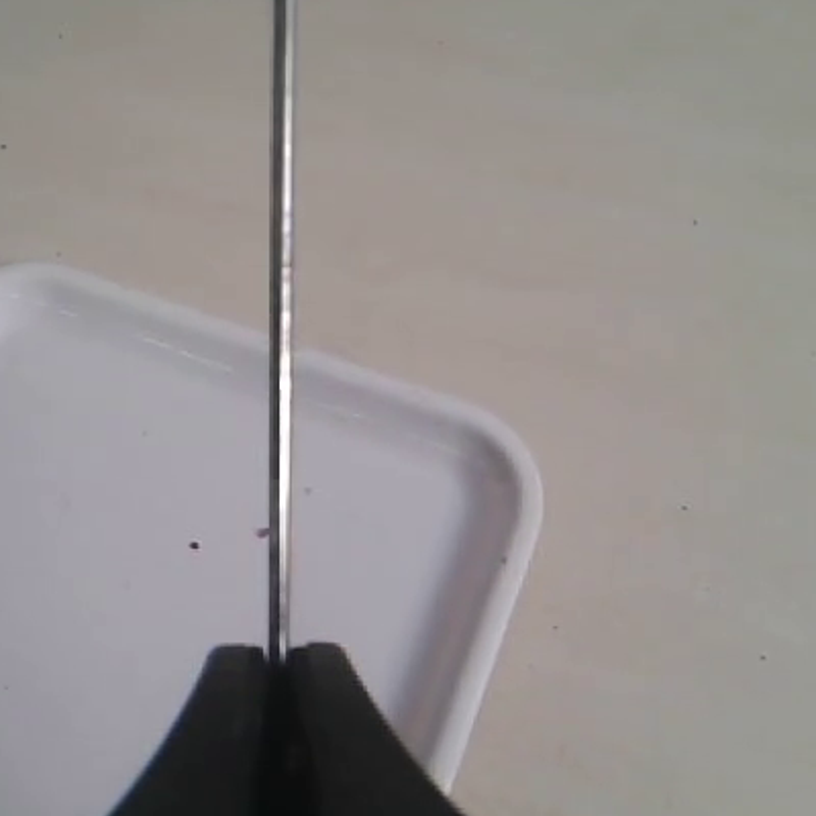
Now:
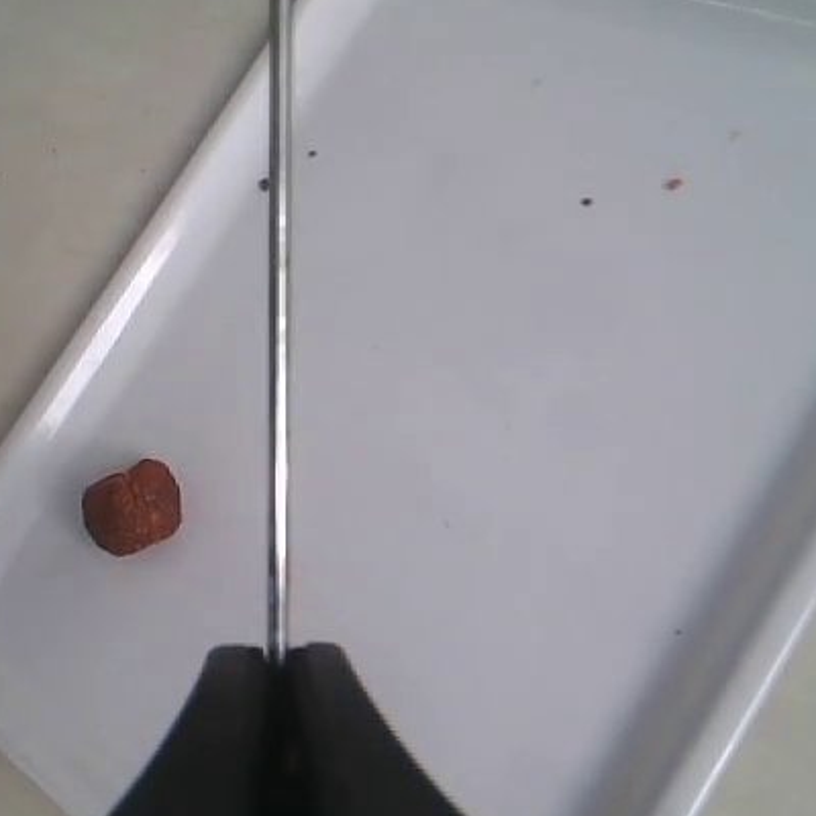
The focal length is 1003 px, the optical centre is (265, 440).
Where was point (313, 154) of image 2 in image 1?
out of view
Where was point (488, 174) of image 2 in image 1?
[106, 514]
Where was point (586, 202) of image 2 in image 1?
[194, 546]
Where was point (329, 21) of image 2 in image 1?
out of view
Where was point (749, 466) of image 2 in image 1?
hidden
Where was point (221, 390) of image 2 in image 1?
out of view
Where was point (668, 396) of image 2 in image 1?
hidden
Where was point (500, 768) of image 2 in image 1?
out of view
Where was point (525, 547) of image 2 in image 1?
out of view
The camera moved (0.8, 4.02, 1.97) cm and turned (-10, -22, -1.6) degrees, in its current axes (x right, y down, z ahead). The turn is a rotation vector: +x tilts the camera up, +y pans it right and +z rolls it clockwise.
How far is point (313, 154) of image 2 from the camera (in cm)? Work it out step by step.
Match in image 1: out of view, so can't triangulate
Depth by eye ≈ 28.7 cm
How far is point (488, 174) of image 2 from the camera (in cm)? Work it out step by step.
Match in image 1: (106, 514)
Lens distortion: small
Corrected for the turn = (106, 514) rotated by (10, 22, 1.6) degrees = (498, 337)
Shift in y = 337 - 174 = 163 px
Pixels from centre = 337 - 440 = -103 px
Depth = (focal length * move down - pixels from centre * move ahead) / shift = (1003 * 4.02 - (-103) * 1.97) / 163 = (4032.06 - (-202.91)) / 163 = 4234.97 / 163 = 26.0 cm
